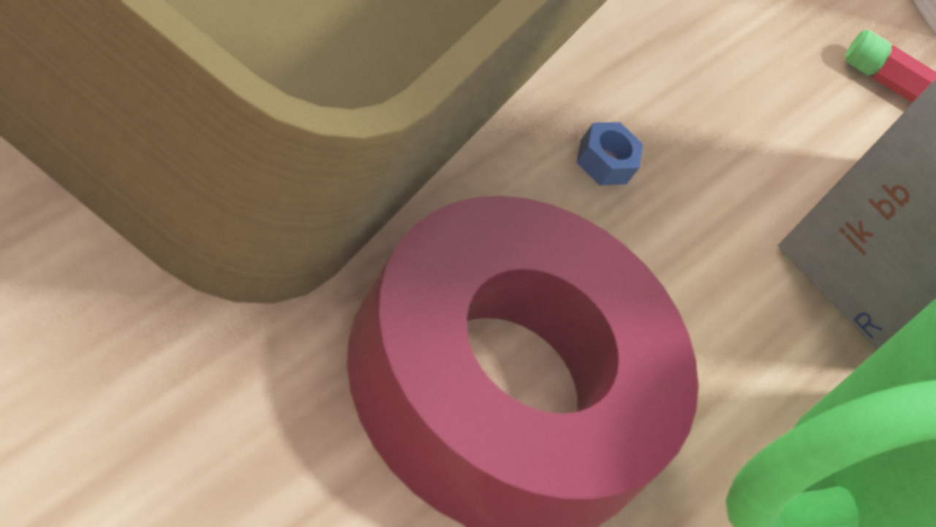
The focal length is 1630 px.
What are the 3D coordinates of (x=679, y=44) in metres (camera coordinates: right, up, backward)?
(0.053, 0.054, -0.406)

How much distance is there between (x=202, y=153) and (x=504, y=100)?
0.329 feet

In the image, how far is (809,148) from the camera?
40.3cm

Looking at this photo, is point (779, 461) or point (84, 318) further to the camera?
point (84, 318)

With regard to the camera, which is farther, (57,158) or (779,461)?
(57,158)

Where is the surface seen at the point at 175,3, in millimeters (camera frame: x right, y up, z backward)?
(-62, 55, -346)

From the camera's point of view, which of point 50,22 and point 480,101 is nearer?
point 50,22

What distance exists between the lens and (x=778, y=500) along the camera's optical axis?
28.2 centimetres

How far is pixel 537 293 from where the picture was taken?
0.33 meters

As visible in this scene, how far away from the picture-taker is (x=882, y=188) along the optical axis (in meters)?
0.35

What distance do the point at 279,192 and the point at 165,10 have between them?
3.7cm

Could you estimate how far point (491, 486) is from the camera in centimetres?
29.4

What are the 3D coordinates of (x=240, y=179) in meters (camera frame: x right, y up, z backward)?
(-0.040, 0.015, -0.285)

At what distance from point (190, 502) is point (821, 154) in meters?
0.19

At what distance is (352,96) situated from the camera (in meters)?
0.35

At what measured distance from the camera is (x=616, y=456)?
0.30 m

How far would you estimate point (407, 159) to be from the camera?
0.30 m

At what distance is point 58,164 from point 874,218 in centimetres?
17.3

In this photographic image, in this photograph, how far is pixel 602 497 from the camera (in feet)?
0.98

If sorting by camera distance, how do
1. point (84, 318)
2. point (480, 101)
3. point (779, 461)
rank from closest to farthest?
point (779, 461) → point (84, 318) → point (480, 101)

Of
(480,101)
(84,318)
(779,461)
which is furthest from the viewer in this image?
(480,101)

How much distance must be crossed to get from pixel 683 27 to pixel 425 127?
0.450 feet

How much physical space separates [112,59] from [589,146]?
0.397 ft
